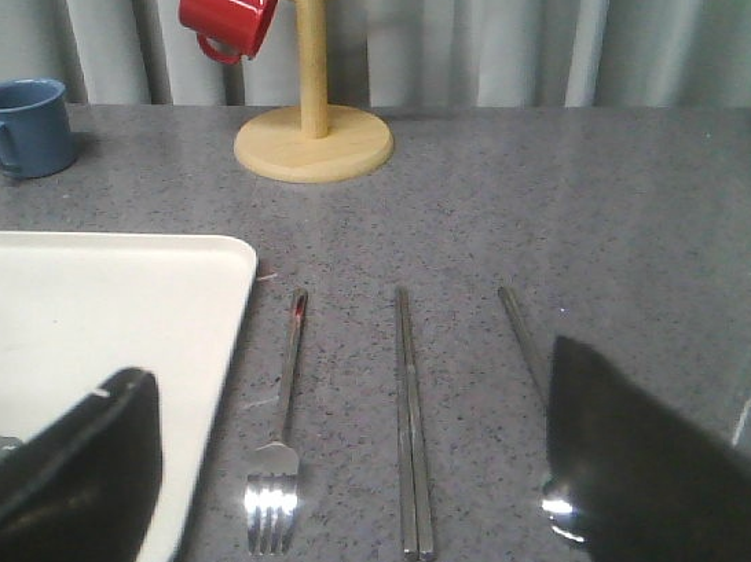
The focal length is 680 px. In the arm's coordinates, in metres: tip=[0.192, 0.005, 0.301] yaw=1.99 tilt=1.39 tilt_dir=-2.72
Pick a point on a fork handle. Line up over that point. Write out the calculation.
Fork handle: at (299, 300)
Where the gripper would land: below the picture
Error right in the picture ≈ -0.047 m
Error up in the picture ≈ 0.272 m
Picture right, in the arm's axes = (cos(yaw), sin(yaw)) = (cos(1.99), sin(1.99)) = (-0.407, 0.913)
Picture up, in the arm's axes = (-sin(yaw), cos(yaw)) = (-0.913, -0.407)
Move = error right · picture right + error up · picture up = -0.047 · (-0.407, 0.913) + 0.272 · (-0.913, -0.407) = (-0.229, -0.154) m
Target = tip + move = (0.192, 0.005) + (-0.229, -0.154) = (-0.037, -0.149) m
Length of the move = √((-0.229)² + (-0.154)²) = 0.276 m
Lined up to begin with (within 0.02 m)? 0.276 ≥ 0.02, so no
